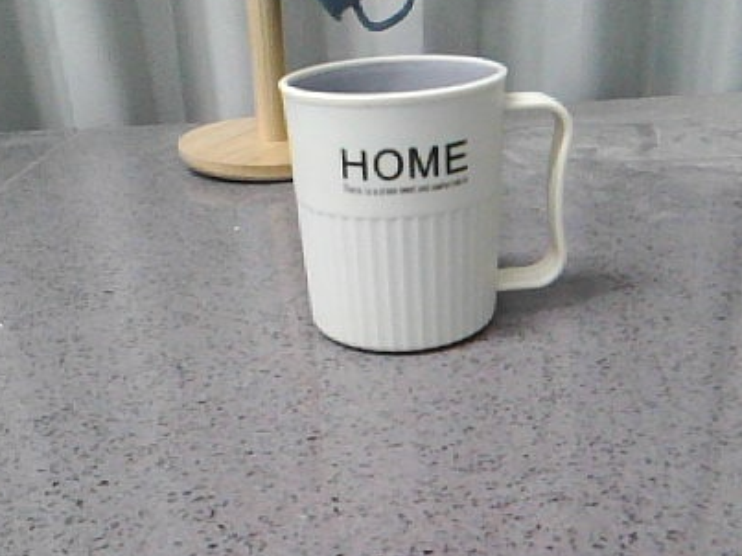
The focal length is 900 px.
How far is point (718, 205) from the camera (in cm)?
48.6
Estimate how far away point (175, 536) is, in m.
0.26
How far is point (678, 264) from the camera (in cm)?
41.7
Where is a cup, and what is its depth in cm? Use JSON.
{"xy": [407, 201], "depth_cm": 31.8}
